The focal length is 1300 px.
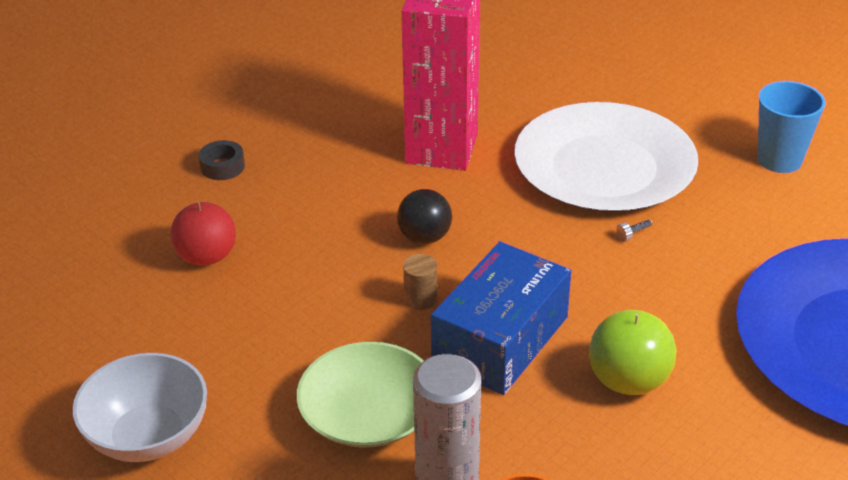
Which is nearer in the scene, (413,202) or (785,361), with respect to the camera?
(785,361)

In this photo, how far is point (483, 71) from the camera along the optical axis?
158.6 centimetres

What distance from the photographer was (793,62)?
1593 mm

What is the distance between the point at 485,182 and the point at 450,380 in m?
0.45

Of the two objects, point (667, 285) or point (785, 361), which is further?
point (667, 285)

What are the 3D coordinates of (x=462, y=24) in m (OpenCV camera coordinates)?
(0.039, -0.218, 1.313)

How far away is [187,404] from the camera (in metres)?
1.15

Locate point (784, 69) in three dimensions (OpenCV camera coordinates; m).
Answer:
(0.439, -0.208, 1.581)

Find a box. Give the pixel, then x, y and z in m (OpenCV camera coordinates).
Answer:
(440, 81), at (0.017, -0.166, 1.362)

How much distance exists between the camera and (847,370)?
118.6 centimetres

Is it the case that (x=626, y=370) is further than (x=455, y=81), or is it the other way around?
(x=455, y=81)

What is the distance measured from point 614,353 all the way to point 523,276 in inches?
4.79

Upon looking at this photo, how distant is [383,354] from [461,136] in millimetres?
315

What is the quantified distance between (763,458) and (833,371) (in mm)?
129

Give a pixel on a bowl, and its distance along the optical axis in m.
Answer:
(140,406), 1.162 m

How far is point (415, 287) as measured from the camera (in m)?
1.24

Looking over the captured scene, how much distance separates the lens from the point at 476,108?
1.45m

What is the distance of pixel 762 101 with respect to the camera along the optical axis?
1384 mm

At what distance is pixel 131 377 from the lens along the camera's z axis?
116.2 cm
